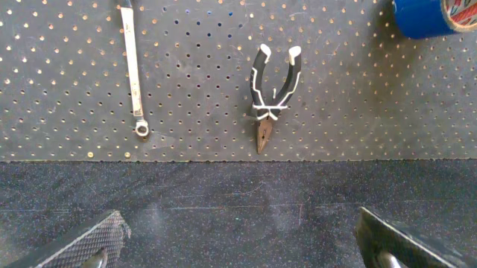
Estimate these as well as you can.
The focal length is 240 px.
Figure out whether the tape roll located at x=431, y=15 lies left or right of the hand. Answer: right
How much distance separates the camera from the tape roll located at x=431, y=15, in mm? Roughly is fine. Leave out the unit. Answer: 265
